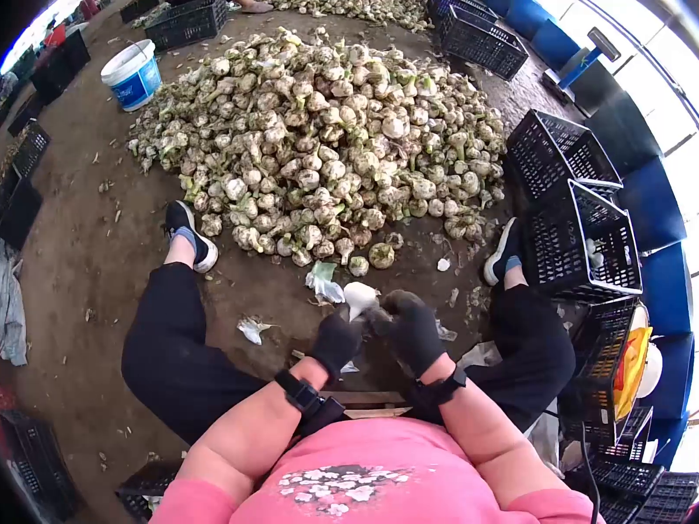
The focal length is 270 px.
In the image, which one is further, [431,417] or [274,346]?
[274,346]

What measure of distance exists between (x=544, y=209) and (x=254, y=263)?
0.86 m

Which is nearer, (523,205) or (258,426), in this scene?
(258,426)

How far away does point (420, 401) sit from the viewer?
1.183ft

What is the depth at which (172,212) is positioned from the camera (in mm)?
652

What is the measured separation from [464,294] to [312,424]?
578mm

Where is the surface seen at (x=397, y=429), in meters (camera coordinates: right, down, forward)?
(0.058, 0.210, 0.286)

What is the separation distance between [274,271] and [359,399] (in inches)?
14.95

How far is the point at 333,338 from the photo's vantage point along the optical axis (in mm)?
365

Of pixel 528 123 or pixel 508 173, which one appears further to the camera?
pixel 508 173

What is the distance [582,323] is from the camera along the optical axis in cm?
67.0

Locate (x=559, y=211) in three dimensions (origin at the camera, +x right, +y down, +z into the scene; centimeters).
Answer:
(60.1, -15.1, 59.1)

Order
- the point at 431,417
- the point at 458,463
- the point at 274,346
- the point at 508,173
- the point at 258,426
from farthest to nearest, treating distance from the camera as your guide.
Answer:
the point at 508,173 > the point at 274,346 > the point at 431,417 > the point at 258,426 > the point at 458,463

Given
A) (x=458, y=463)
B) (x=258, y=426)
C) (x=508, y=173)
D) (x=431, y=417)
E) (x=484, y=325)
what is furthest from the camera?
(x=508, y=173)

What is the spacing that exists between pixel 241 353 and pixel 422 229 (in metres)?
0.59

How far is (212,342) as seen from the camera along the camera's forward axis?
1.997ft

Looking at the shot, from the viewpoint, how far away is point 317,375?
13.12 inches

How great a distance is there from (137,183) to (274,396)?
81.7 cm

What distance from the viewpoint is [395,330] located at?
0.38m

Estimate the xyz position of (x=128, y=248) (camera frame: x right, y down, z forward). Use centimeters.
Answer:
(-69.1, -4.7, 62.8)

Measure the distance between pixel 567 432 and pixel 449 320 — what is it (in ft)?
1.98

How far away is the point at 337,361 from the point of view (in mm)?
343

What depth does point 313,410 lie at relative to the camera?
12.94 inches
